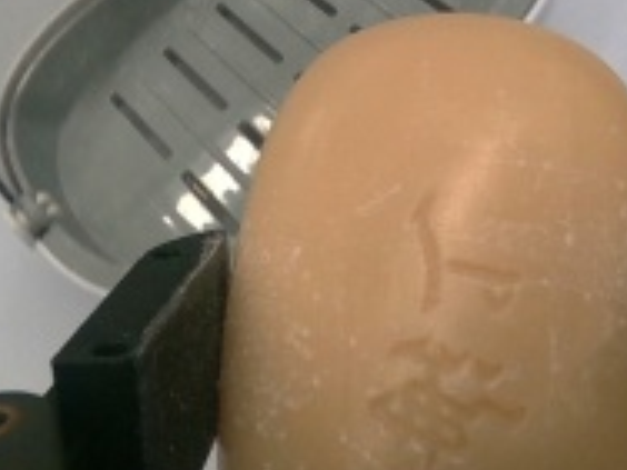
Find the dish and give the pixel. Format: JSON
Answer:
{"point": [191, 65]}
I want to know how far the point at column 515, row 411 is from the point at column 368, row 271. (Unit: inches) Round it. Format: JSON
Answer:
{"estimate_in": 1}
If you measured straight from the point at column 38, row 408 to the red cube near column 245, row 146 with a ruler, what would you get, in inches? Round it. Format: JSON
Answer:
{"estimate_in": null}
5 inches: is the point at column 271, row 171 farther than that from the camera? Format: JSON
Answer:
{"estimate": false}
